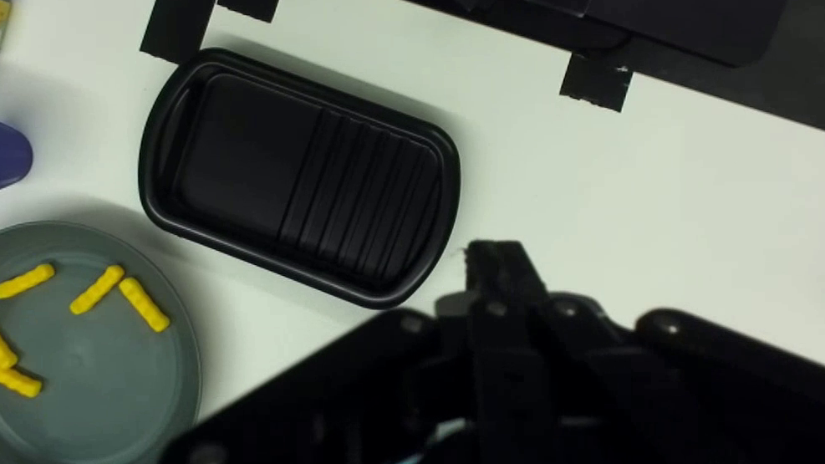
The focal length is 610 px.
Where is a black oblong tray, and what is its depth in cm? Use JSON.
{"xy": [297, 177], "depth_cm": 51.4}
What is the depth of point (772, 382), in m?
0.103
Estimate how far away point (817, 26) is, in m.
1.171
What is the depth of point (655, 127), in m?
0.483
